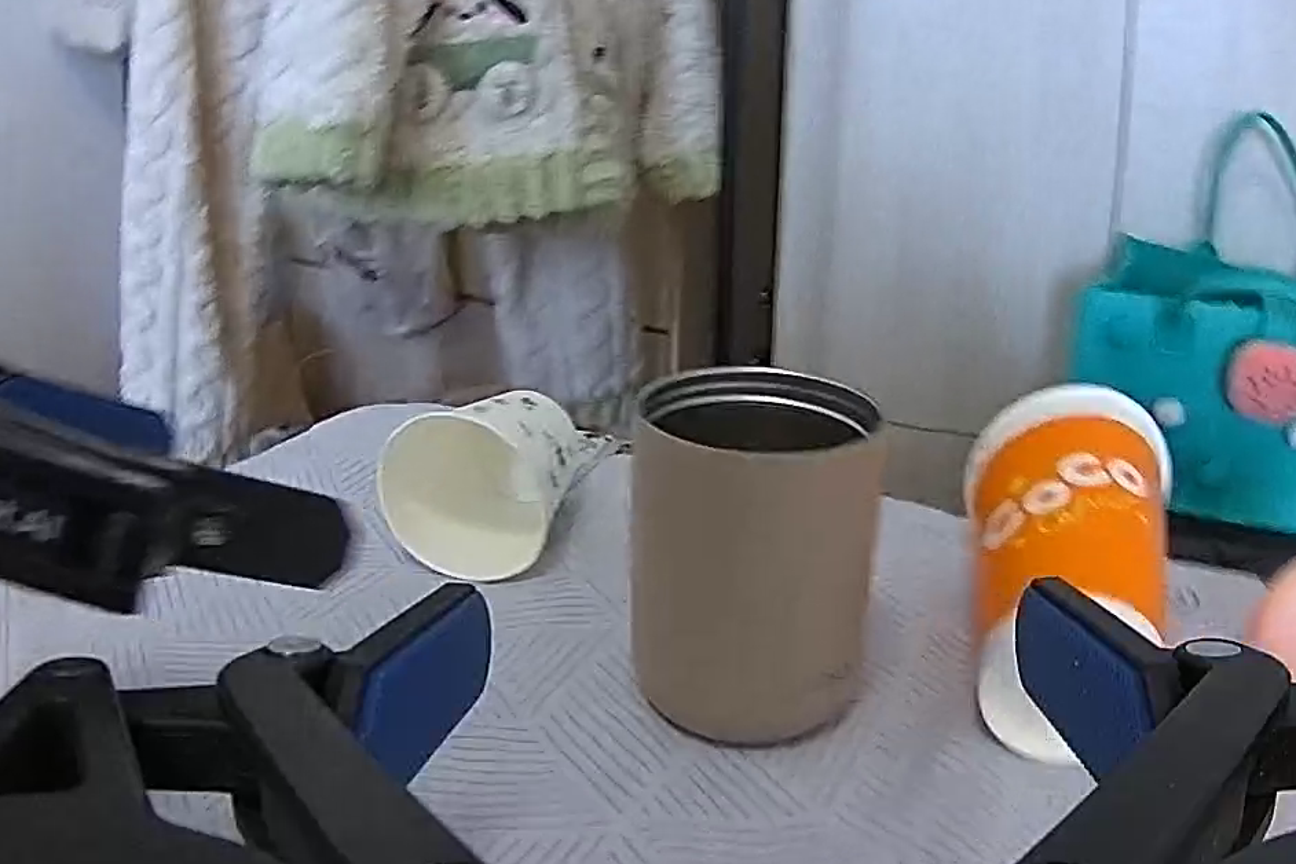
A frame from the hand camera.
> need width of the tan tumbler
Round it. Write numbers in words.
seven centimetres
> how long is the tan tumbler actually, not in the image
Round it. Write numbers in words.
twelve centimetres
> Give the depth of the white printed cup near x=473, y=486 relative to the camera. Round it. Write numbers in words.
thirty-nine centimetres
